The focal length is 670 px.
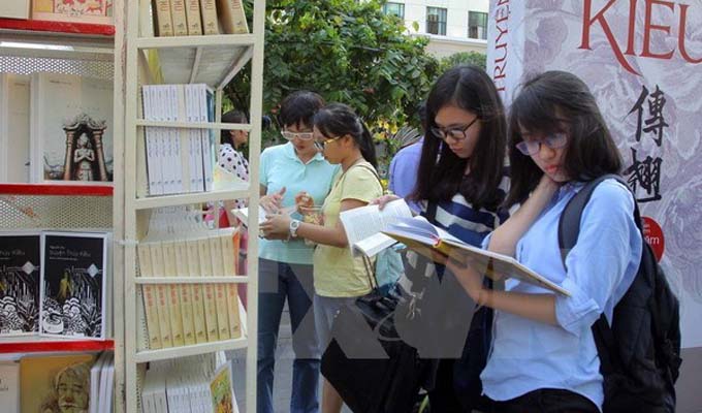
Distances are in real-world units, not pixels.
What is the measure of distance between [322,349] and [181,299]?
119 cm

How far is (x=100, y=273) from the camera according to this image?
6.12 ft

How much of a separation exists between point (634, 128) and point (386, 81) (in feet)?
10.2

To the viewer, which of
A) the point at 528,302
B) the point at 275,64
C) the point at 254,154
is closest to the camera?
the point at 528,302

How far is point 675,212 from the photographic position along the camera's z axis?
3053 millimetres

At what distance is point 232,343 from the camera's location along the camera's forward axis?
1.87 m

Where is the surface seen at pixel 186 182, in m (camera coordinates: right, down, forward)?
(-0.44, -0.06, 1.79)

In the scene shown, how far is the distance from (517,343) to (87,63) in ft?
4.88

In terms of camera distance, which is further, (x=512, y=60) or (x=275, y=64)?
(x=275, y=64)

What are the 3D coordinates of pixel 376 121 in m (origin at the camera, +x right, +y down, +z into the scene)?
(0.23, -0.79, 6.18)

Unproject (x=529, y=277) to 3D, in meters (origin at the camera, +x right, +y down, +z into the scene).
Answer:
(0.38, 0.15, 1.43)

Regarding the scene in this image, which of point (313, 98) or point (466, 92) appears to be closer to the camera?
point (466, 92)

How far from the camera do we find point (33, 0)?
5.67 ft

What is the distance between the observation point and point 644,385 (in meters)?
1.45

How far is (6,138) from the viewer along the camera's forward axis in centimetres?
189

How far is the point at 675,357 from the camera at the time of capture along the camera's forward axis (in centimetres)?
153

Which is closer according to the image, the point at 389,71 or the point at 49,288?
the point at 49,288

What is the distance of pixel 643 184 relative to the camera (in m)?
2.96

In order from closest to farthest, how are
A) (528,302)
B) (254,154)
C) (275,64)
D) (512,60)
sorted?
1. (528,302)
2. (254,154)
3. (512,60)
4. (275,64)

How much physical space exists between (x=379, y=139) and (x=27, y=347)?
196 inches

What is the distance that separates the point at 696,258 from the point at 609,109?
88cm

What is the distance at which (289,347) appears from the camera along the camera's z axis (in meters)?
4.78

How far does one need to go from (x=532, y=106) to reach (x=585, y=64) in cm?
143
